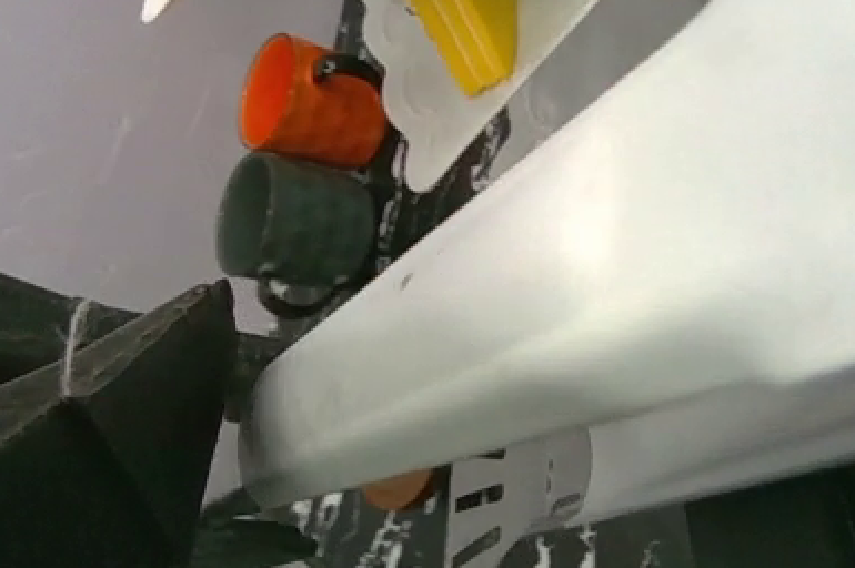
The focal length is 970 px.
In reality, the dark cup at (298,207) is 116mm wide.
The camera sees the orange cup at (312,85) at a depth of 666mm.
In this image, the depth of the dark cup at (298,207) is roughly 657mm.
